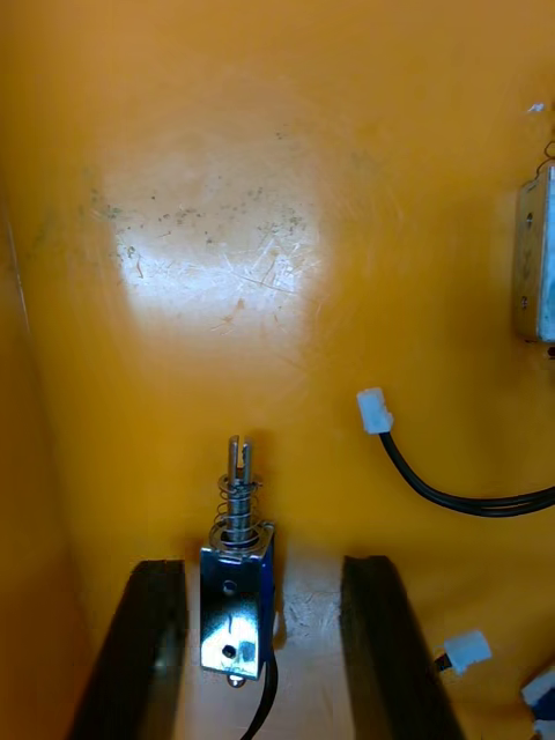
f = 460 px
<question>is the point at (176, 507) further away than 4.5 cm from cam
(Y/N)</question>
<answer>Y.</answer>
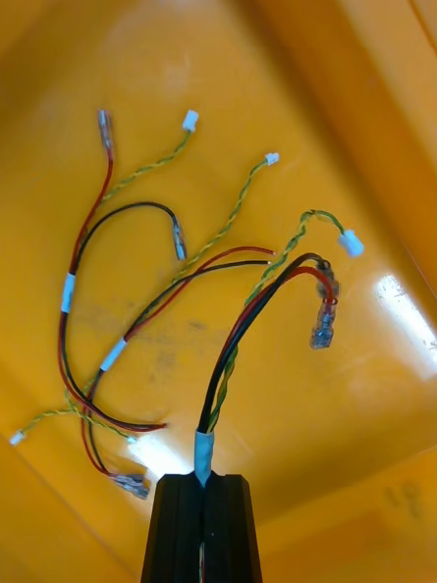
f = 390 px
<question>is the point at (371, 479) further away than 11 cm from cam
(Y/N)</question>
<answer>Y.</answer>
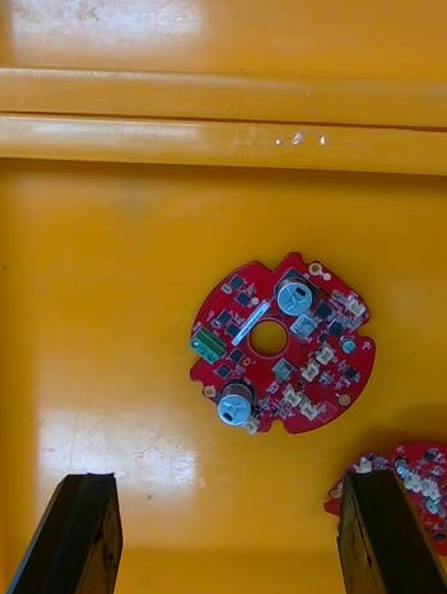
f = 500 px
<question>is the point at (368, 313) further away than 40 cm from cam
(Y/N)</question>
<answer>N.</answer>
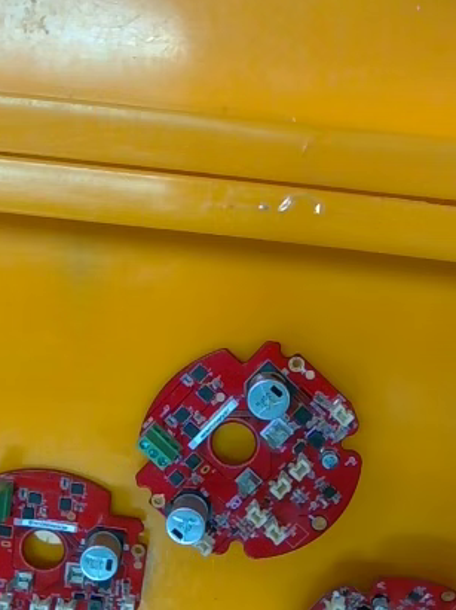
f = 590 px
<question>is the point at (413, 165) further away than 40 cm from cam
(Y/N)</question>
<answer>N.</answer>
